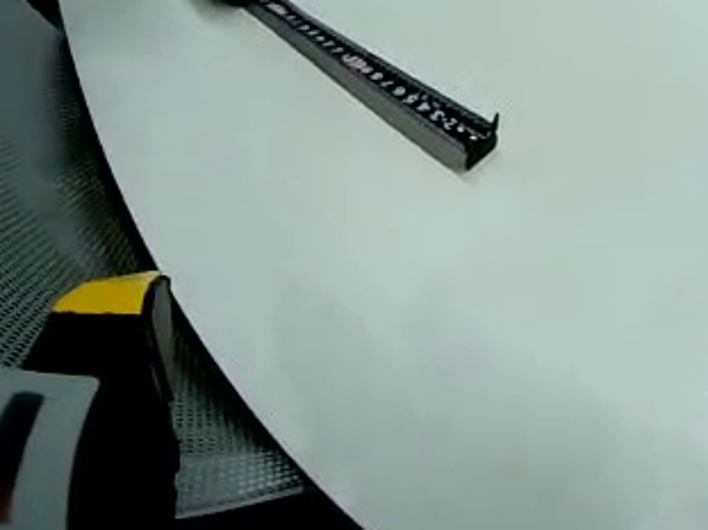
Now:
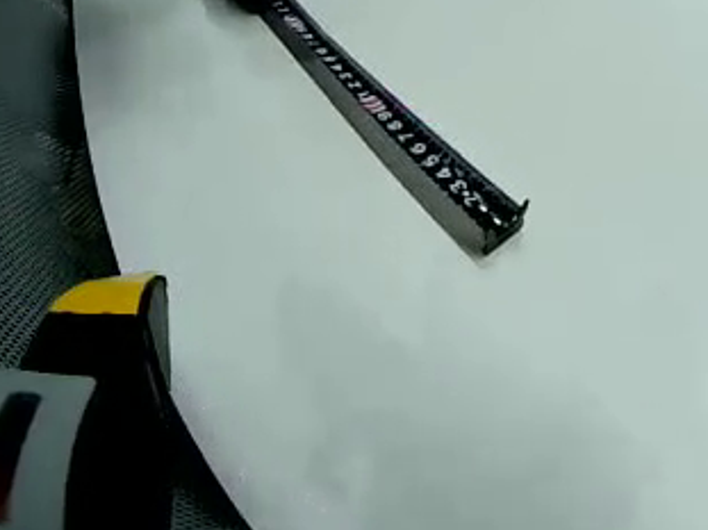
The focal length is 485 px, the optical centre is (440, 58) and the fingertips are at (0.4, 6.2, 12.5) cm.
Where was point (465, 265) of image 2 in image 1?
[450, 183]
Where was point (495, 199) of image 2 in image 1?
[471, 119]
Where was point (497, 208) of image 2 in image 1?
[473, 125]
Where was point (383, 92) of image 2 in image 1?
[363, 52]
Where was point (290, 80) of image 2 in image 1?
[279, 57]
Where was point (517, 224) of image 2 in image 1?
[494, 137]
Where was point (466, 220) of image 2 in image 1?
[447, 139]
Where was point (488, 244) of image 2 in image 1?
[469, 158]
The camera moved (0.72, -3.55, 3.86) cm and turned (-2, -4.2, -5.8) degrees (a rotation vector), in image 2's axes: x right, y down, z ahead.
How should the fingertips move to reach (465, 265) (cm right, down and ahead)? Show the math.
In image 1: (450, 183)
Lens distortion: too large to triangulate
Depth ≈ 20.1 cm
Right of the camera ≈ 1.1 cm
Down from the camera ≈ 9.2 cm
From the fingertips = (right, down, depth) - fingertips = (1.1, 9.2, 20.1) - (0.4, 6.2, 12.5) = (0.7, 3.0, 7.6) cm
Between the fingers? no
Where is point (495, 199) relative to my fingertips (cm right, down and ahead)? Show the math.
In image 1: (471, 119)
Lens distortion: small
With the camera's turn undone = (471, 119) rotated by (2, 4.2, 5.8) degrees = (501, 107)
Disparity in y = 107 - 199 = -92 px
Pixels from centre = 107 - 58 = 49 px
Depth = (focal length * move down - pixels from centre * move ahead) / disparity = (485 * (-3.55) - 49 * 3.86) / (-92) = (-1721.75 - 189.14) / (-92) = -1910.89 / (-92) = 20.8 cm
Right of the camera ≈ 2.4 cm
Down from the camera ≈ 6.3 cm
From the fingertips = (right, down, depth) - fingertips = (2.4, 6.3, 20.8) - (0.4, 6.2, 12.5) = (2.0, 0.1, 8.3) cm
Between the fingers? no
